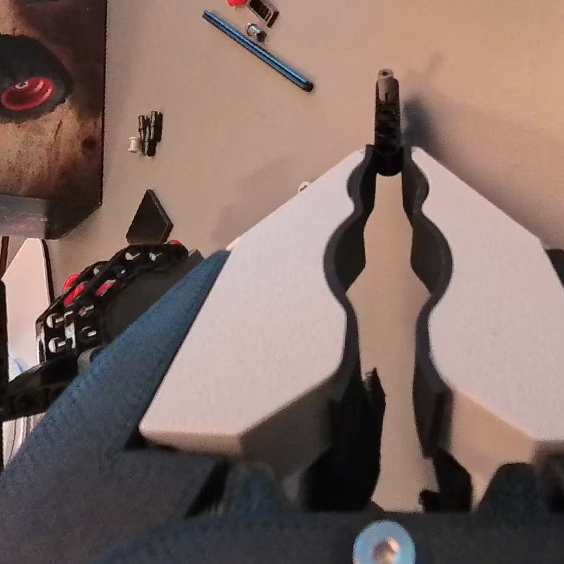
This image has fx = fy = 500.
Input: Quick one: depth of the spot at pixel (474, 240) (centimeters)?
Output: Roughly 9.1cm
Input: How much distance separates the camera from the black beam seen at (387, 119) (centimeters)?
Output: Roughly 14.0cm
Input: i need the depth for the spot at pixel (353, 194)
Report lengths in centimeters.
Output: Roughly 11.0cm
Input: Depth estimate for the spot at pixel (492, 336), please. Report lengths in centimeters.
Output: Roughly 7.4cm
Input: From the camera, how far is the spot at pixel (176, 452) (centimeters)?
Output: Roughly 7.1cm
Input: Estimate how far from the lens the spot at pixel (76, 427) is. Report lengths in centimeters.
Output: Roughly 7.6cm
